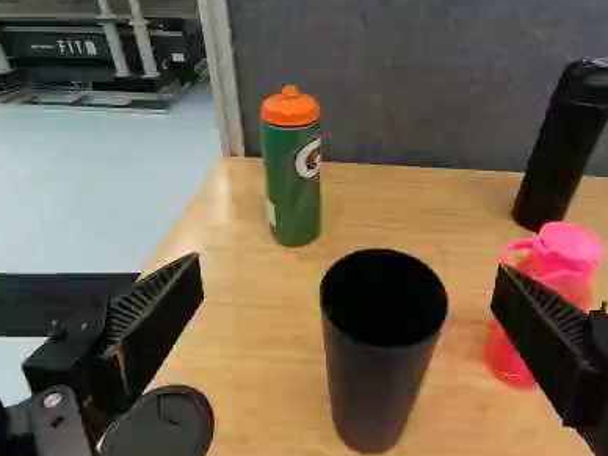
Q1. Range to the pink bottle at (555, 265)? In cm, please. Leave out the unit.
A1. 28.1

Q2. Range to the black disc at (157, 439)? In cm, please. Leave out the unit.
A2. 36.3

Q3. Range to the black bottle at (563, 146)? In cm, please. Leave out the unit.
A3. 46.2

